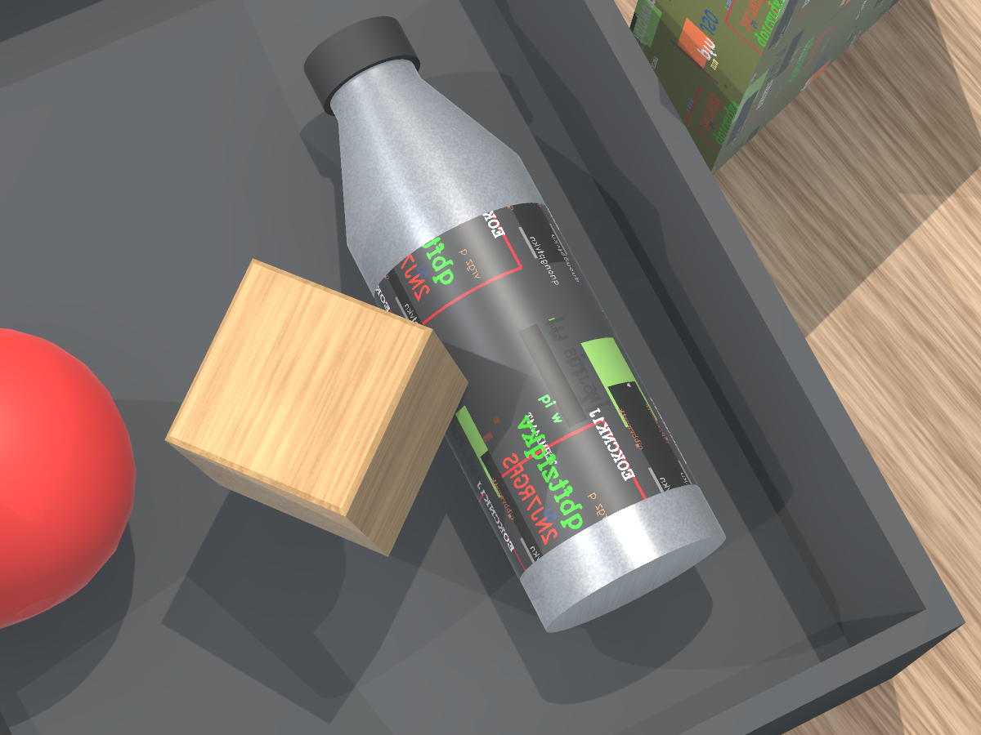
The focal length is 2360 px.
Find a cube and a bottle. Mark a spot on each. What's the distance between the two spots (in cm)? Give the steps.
Cube: pixel (320, 406), depth ≈ 56.7 cm
Bottle: pixel (512, 336), depth ≈ 61.1 cm
Difference across the image ≈ 5.0 cm
Depth difference = 61.1 - 56.7 = 4.4 cm
Total distance = sqrt(difference across the image^2 + depth difference^2) = sqrt(5.0^2 + 4.4^2) = 6.7 cm
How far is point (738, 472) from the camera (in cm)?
66.0
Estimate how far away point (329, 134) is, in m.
0.68
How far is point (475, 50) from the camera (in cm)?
69.4
